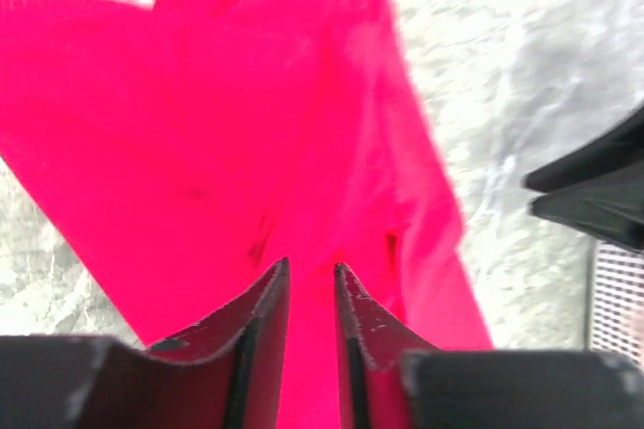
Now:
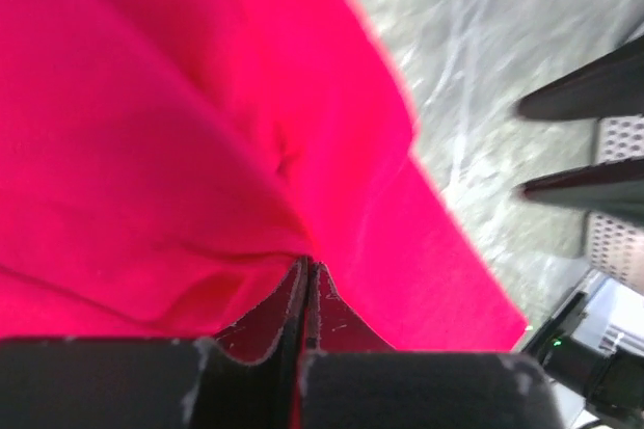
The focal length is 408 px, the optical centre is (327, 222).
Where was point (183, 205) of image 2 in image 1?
[342, 233]
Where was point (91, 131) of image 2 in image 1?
[318, 185]
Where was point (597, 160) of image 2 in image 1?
[591, 302]
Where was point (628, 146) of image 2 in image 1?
[614, 296]
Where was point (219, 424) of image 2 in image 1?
on the gripper
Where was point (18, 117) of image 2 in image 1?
[295, 171]
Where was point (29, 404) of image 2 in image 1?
on the gripper
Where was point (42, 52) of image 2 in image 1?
[314, 148]
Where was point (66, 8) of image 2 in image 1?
[329, 134]
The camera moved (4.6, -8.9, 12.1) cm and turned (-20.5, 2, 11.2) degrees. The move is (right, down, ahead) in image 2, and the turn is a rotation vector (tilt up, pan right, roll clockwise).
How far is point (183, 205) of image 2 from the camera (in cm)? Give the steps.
Match in image 1: (342, 233)
Lens distortion: small
With the camera's turn undone = (342, 233) rotated by (20.5, -2, -11.2) degrees = (315, 81)
Disparity in x = 315 − 183 = 132 px
Pixels from centre = 315 − 327 = -12 px
Depth = (focal length × move right − pixels from centre × move ahead) ÷ disparity = (408 × 4.6 − (-12) × 12.1) ÷ 132 = (1876.8 − (-145.2)) ÷ 132 = 2022 ÷ 132 = 15.3 cm
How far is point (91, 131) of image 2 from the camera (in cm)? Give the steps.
Match in image 1: (318, 185)
Lens distortion: small
With the camera's turn undone = (318, 185) rotated by (20.5, -2, -11.2) degrees = (279, 31)
Disparity in x = 279 − 91 = 188 px
Pixels from centre = 279 − 327 = -48 px
Depth = (focal length × move right − pixels from centre × move ahead) ÷ disparity = (408 × 4.6 − (-48) × 12.1) ÷ 188 = (1876.8 − (-580.8)) ÷ 188 = 2457.6 ÷ 188 = 13.1 cm
